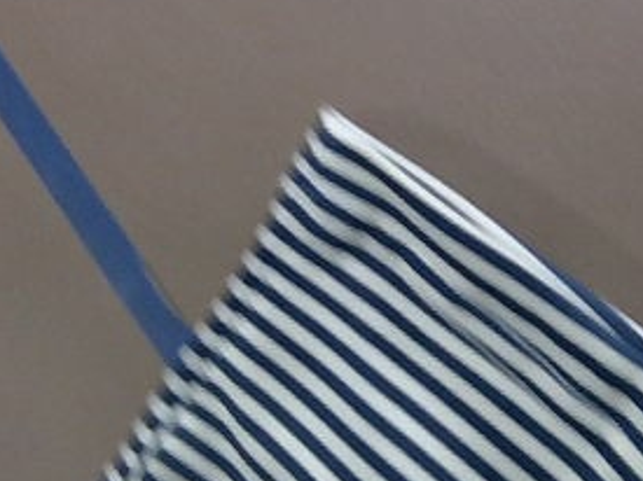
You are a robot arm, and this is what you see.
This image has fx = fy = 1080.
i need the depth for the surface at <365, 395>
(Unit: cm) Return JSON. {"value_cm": 22.3}
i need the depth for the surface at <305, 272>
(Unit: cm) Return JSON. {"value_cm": 23.6}
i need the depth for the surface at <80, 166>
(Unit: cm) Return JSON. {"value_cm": 26.7}
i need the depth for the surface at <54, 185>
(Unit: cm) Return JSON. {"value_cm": 26.9}
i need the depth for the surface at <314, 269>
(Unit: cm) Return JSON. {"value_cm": 23.5}
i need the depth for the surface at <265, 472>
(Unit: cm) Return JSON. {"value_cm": 22.9}
